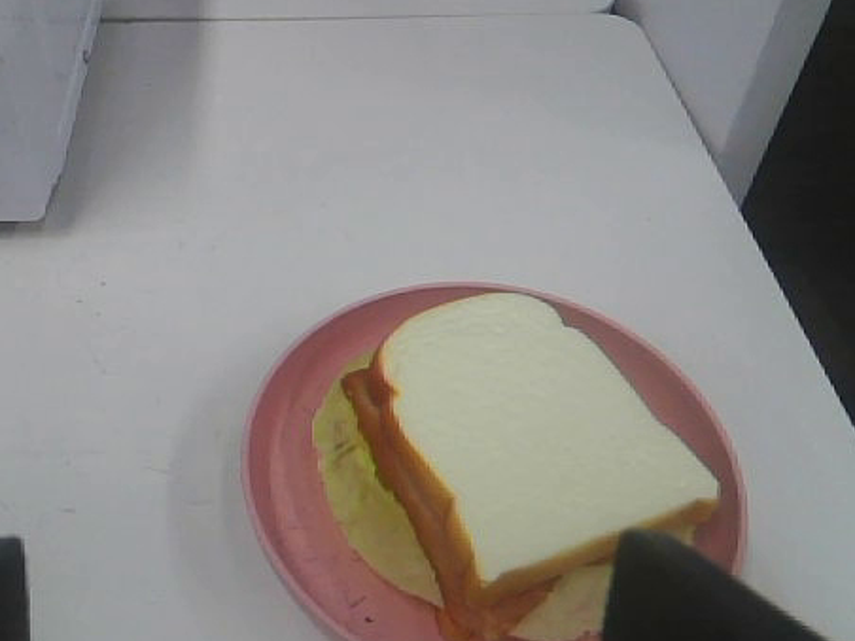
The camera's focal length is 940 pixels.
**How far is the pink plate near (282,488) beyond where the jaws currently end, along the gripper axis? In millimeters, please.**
265 millimeters

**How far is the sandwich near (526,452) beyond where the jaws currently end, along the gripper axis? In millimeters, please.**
233 millimeters

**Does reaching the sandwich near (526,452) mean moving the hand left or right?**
right

